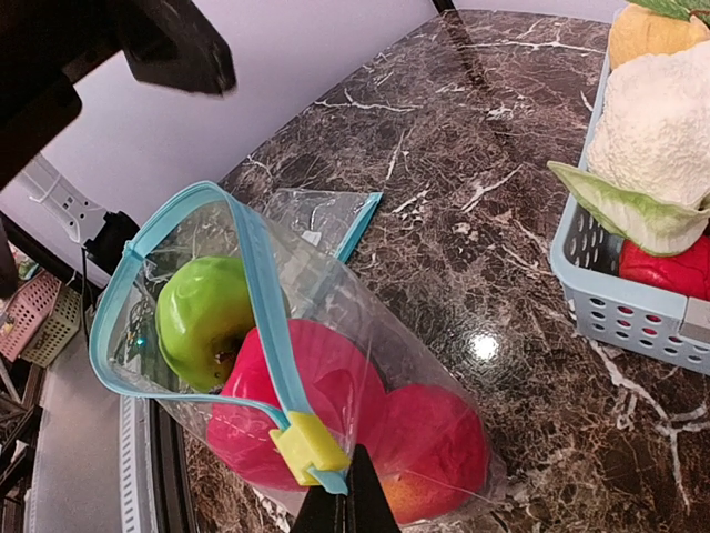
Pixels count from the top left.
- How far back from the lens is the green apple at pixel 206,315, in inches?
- I'd say 6.8 inches.
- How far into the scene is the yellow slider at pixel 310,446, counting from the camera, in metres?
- Somewhere near 0.069 metres.
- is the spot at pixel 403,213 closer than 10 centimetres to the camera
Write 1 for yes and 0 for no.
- 0
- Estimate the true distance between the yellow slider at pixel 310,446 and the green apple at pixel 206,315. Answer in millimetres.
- Approximately 119 millimetres.
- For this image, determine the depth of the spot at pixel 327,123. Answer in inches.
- About 22.3 inches from the camera.
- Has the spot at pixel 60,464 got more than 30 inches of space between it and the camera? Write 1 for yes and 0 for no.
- 0
